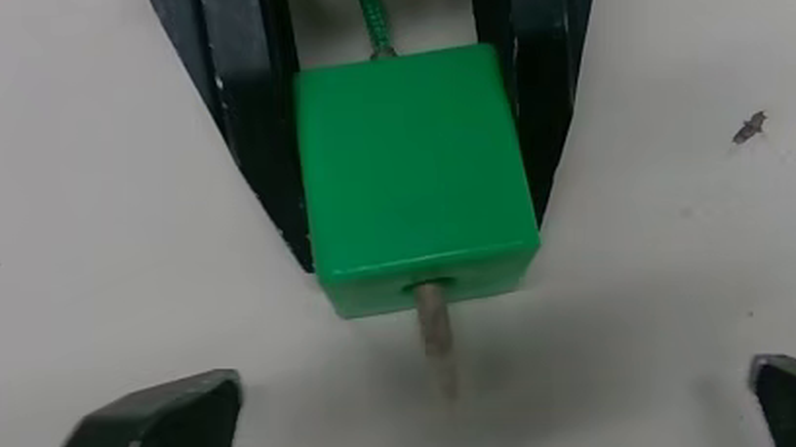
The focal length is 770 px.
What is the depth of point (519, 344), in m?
0.116
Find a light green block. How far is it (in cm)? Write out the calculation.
Pixel: (410, 153)
Edge pixels: (395, 58), (431, 280)
Span in the image = sqrt((431 - 395)^2 + (280 - 58)^2) = 225 px
True span ≈ 2.9 cm
Depth = focal length * true span / span in the image = 770 * 2.9 / 225 = 9.9 cm
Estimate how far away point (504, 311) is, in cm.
11.7
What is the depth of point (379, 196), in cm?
9.6
